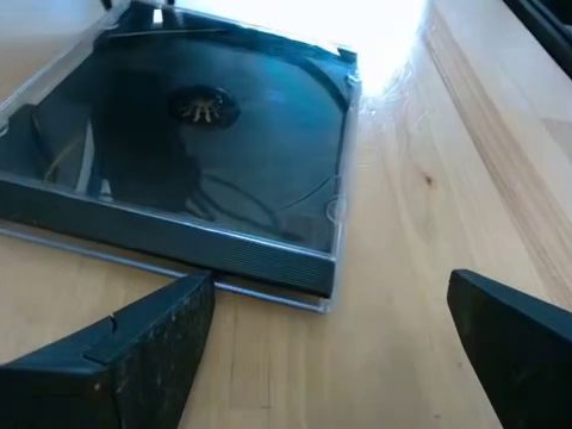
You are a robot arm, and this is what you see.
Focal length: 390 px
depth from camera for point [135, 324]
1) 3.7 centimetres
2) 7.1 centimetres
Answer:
2)
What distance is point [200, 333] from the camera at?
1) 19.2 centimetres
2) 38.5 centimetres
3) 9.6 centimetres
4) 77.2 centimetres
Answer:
3)
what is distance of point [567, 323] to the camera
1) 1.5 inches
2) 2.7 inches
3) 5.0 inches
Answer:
2)
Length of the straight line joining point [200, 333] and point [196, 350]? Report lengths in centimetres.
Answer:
0.5 centimetres
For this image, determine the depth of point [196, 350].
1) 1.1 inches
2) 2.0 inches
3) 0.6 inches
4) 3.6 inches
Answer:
4)
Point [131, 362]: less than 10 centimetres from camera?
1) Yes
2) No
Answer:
1)
